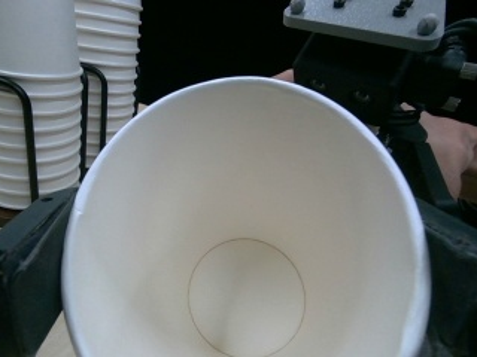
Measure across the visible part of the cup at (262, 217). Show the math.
Physical span ≈ 7.9 cm
Opposite edges: (70, 217), (419, 217)
Span in the image = 419 - 70 = 349 px
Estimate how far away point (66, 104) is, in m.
0.27
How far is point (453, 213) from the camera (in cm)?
12.7
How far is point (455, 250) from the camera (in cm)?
6.0
